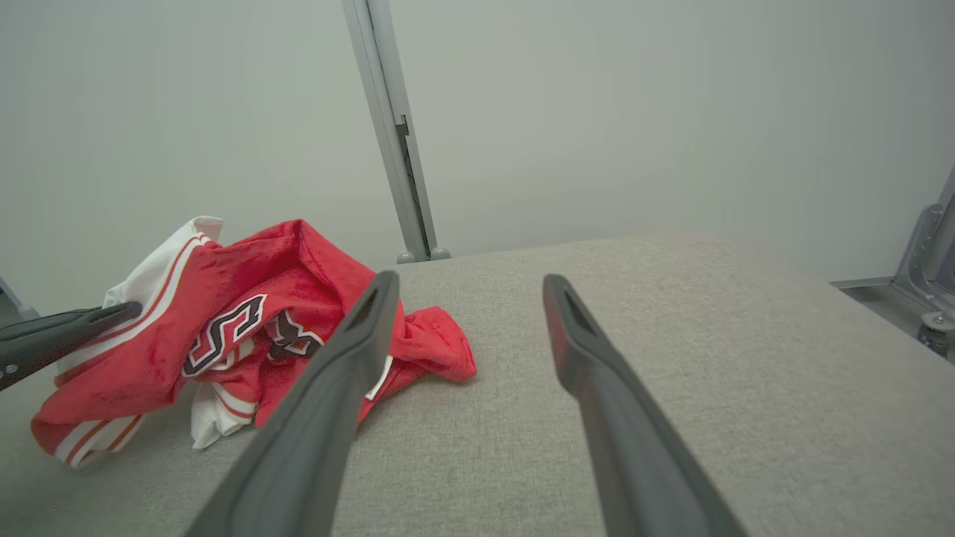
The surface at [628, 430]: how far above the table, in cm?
~13 centimeters

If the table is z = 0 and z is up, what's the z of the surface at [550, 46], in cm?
~21 centimeters

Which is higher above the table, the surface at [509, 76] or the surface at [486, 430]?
the surface at [509, 76]

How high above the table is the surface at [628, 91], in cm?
~13 centimeters

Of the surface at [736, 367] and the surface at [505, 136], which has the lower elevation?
the surface at [736, 367]

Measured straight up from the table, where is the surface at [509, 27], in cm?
~24 centimeters

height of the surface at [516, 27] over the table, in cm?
~24 centimeters

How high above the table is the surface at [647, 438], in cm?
~13 centimeters

